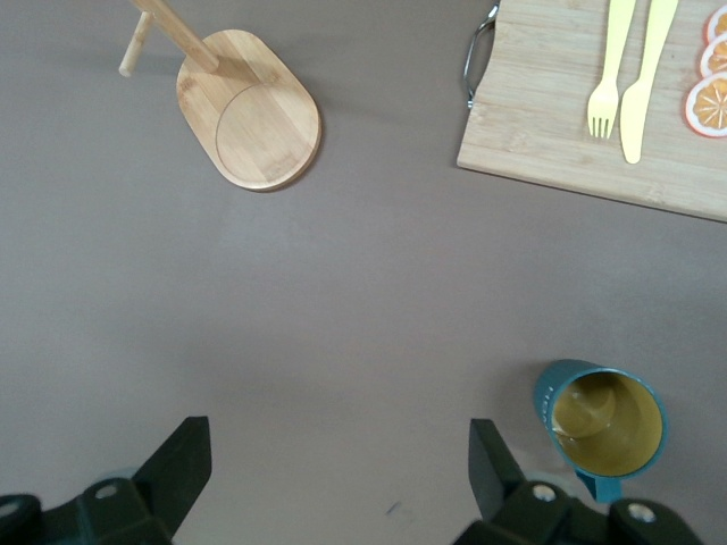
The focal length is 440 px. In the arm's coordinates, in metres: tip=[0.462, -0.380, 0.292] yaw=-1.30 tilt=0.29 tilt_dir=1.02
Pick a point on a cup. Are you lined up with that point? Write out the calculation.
Cup: pixel (601, 426)
Where the gripper would land: (416, 371)
Offset right in the picture ≈ 0.173 m
Offset up in the picture ≈ -0.052 m
Picture right, in the arm's axes = (cos(yaw), sin(yaw)) = (cos(-1.30), sin(-1.30)) = (0.267, -0.964)
Picture up, in the arm's axes = (-sin(yaw), cos(yaw)) = (0.964, 0.267)
Move = offset right * picture right + offset up * picture up = 0.173 * (0.267, -0.964) + (-0.052) * (0.964, 0.267) = (-0.004, -0.181) m
Target = tip + move = (0.462, -0.380) + (-0.004, -0.181) = (0.458, -0.561) m
Length of the move = sqrt((-0.004)^2 + (-0.181)^2) = 0.181 m
Lined up (within 0.02 m)? 0.181 >= 0.02, so no
